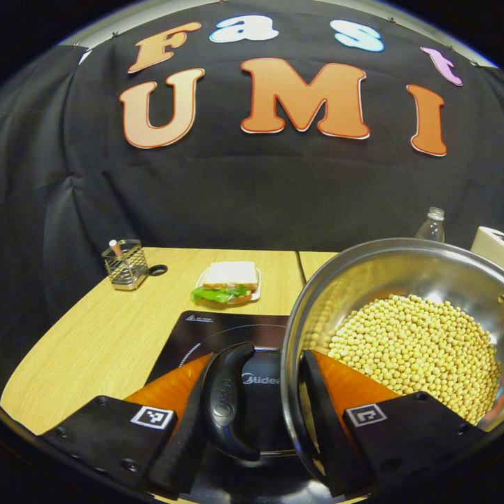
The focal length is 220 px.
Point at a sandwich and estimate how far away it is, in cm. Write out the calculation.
Position in the image: (229, 285)
Edges: (203, 282), (258, 282)
Span in the image = 258 - 203 = 55 px
Actual span ~ 11.2 cm
Depth = focal length * actual span / span in the image = 220 * 11.2 / 55 = 44.8 cm
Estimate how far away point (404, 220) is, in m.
0.587
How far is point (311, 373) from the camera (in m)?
0.100
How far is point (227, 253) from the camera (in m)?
0.668
